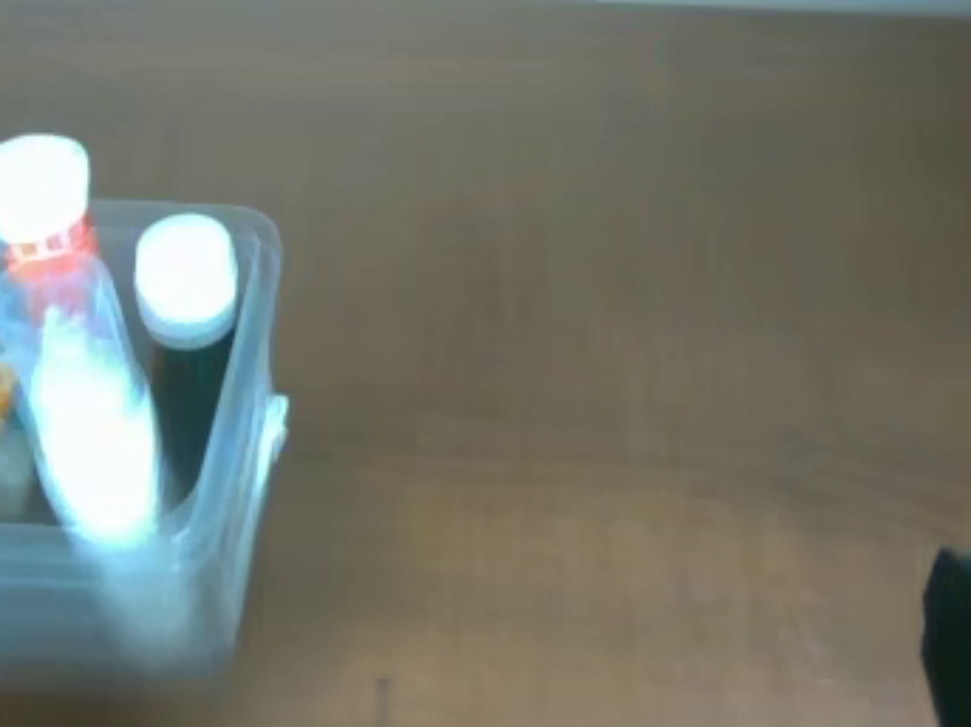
1. How much is the width of the white cap seen at (185, 272)?
approximately 3.0 centimeters
2. Distance of the white cap seen at (185, 272) from the lens?
approximately 27.8 centimeters
